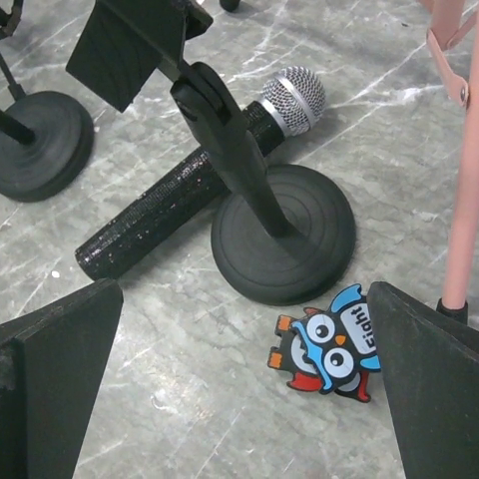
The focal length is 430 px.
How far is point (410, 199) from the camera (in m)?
0.320
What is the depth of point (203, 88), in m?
0.161
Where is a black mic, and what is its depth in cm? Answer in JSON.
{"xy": [282, 114], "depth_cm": 32.0}
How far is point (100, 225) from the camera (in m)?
0.380
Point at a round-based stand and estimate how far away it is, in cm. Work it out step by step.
Location: (279, 269)
Edge pixels: (225, 279), (345, 197)
Size in the image = sqrt((345 - 225)^2 + (279 - 197)^2) = 145 px
Actual size ≈ 10.7 cm
Depth = focal length * actual size / size in the image = 430 * 10.7 / 145 = 31.7 cm
